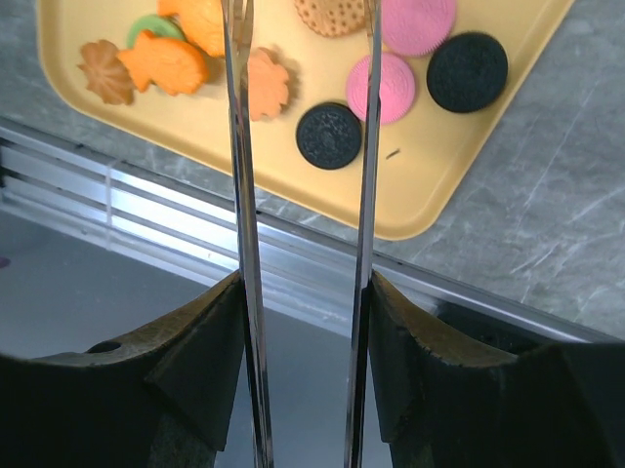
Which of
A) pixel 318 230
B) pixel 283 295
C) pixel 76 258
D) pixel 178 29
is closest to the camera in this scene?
pixel 178 29

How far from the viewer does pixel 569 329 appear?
0.319 meters

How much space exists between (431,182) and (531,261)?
10.5 cm

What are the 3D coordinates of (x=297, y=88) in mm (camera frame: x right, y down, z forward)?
(-15, -98, 260)

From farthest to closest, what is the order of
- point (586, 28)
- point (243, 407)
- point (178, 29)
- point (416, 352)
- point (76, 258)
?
point (243, 407), point (76, 258), point (178, 29), point (586, 28), point (416, 352)

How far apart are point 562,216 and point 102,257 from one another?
1.321ft

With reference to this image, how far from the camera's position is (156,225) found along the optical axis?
0.345 m

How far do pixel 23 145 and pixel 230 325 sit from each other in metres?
0.326

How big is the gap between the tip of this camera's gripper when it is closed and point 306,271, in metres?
0.191

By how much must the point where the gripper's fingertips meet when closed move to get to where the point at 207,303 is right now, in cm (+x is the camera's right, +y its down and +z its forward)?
(-2.6, 0.2, -4.2)

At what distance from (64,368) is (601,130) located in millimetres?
299

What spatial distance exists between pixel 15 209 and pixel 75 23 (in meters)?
0.200

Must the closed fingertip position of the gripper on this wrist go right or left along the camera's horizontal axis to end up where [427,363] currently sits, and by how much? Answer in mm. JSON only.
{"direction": "right", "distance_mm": 23}

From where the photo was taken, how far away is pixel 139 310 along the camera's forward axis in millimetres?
401

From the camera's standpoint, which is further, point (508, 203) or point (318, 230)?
point (318, 230)

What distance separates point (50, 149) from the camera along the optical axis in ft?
1.065

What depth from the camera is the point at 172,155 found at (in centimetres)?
30.6

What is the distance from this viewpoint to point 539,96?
239mm

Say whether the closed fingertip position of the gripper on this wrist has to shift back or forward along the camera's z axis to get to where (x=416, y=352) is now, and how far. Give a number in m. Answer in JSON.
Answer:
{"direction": "back", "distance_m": 0.077}

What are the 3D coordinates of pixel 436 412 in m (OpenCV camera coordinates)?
(0.017, 0.027, 0.057)

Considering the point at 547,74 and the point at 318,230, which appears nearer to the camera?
the point at 547,74

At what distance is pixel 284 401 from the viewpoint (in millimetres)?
434

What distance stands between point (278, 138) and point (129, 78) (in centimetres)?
11.5

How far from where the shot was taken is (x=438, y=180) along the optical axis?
10.78 inches

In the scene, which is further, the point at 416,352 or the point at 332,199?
the point at 332,199

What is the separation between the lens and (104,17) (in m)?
0.259

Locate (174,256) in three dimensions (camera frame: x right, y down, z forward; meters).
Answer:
(-0.136, 0.023, 0.358)
